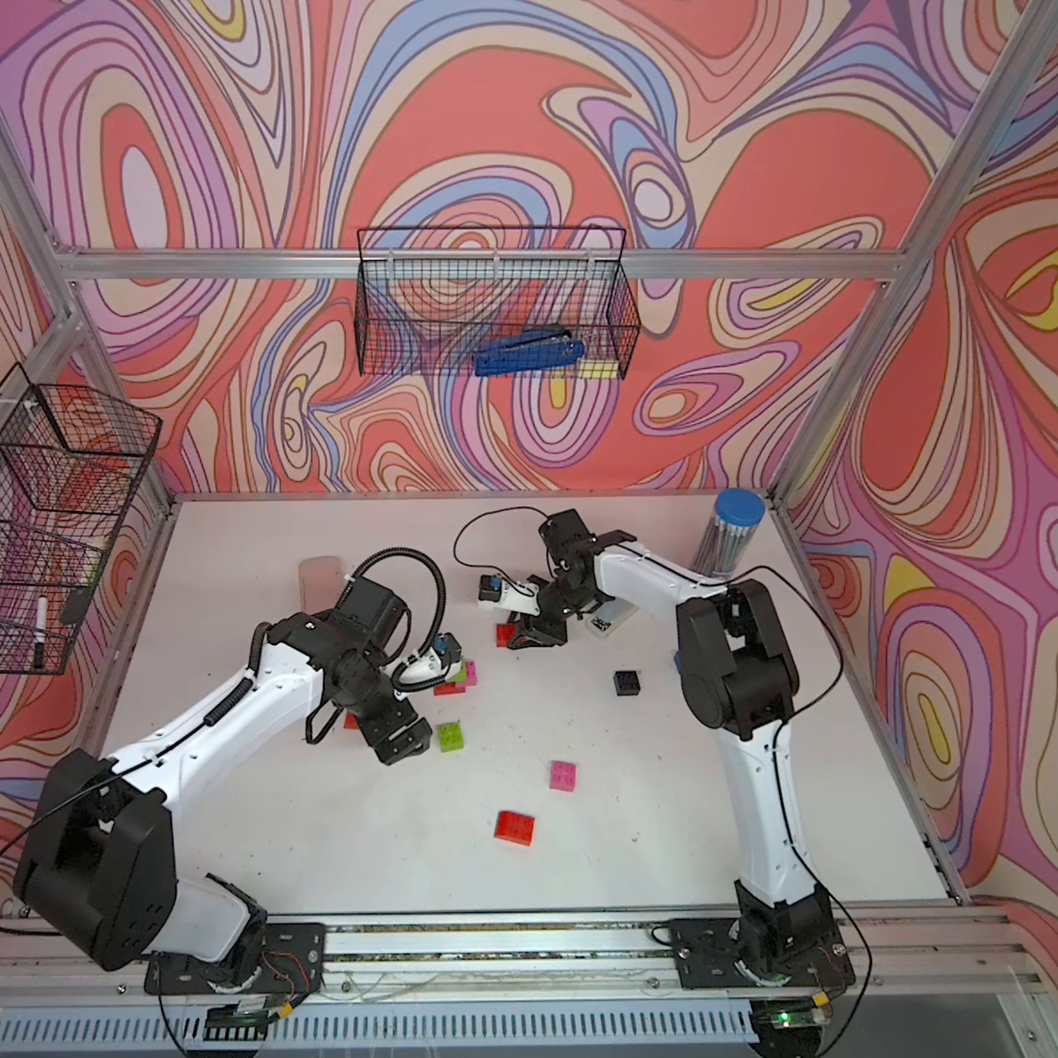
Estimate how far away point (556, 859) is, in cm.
82.2
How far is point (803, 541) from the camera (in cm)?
121.4
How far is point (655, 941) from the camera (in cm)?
75.7
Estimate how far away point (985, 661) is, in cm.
79.5
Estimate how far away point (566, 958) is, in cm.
76.4
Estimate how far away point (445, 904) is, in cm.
78.6
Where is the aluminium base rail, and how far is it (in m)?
(560, 987), 0.738 m
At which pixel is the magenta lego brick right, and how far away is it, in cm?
(563, 776), 87.3 cm
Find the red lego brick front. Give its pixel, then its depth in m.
(521, 829), 0.831 m
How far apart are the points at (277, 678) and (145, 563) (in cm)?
76.1
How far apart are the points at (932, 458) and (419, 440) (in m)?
0.77
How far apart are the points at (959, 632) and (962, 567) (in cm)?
8.3
